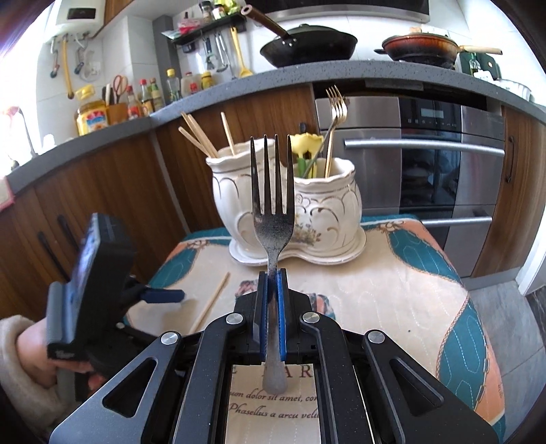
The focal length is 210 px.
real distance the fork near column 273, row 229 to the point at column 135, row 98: 100.6 cm
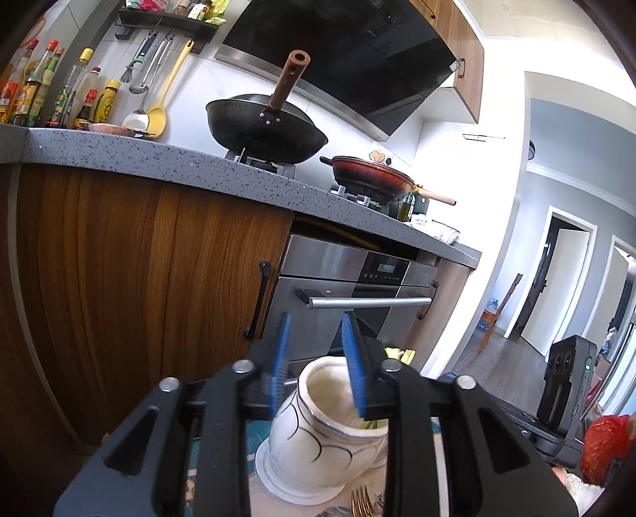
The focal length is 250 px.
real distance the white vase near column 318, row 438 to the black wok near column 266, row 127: 55.3 cm
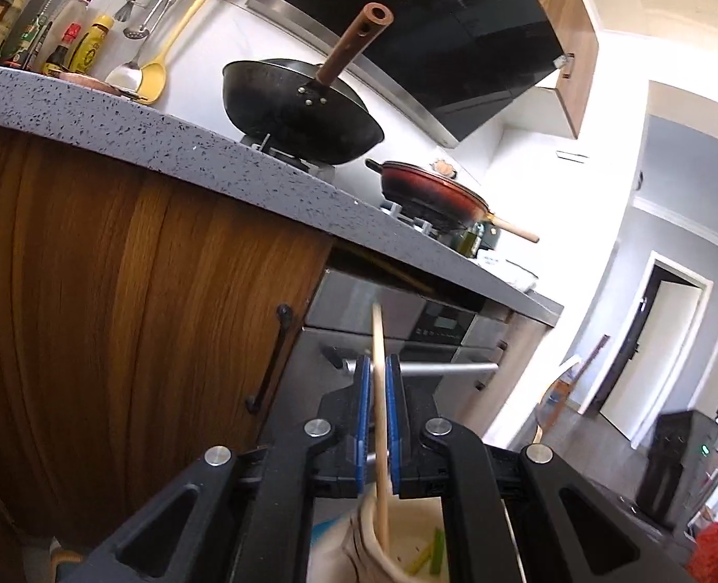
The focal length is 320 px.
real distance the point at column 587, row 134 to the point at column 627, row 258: 269.8 cm
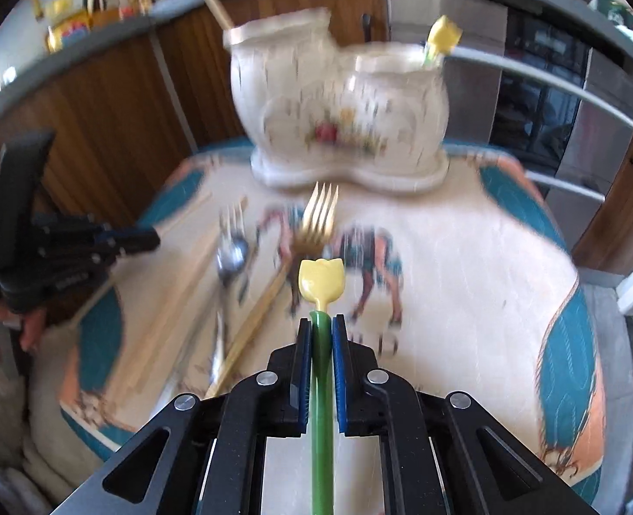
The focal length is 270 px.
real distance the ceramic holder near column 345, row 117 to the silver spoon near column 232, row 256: 13.6 cm
